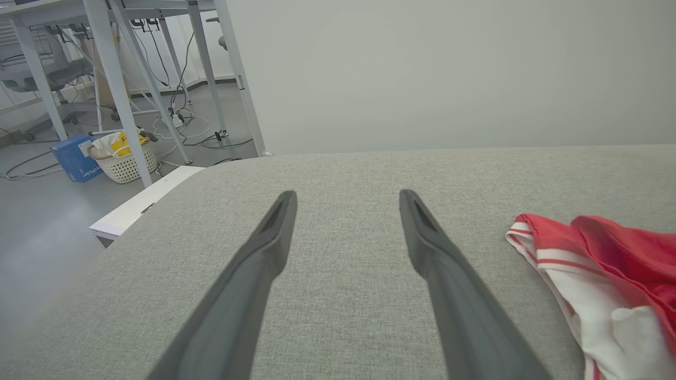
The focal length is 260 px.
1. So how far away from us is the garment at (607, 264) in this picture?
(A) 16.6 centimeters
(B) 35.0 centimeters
(A)
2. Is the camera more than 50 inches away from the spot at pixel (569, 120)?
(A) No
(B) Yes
(A)
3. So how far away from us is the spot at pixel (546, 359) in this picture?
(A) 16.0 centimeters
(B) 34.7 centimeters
(A)
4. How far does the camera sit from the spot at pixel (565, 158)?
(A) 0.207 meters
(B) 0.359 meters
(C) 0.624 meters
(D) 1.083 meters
(B)
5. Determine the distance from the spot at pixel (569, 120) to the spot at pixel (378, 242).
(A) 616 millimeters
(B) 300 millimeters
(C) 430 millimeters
(A)
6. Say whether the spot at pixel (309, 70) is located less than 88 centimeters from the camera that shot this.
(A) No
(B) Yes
(B)
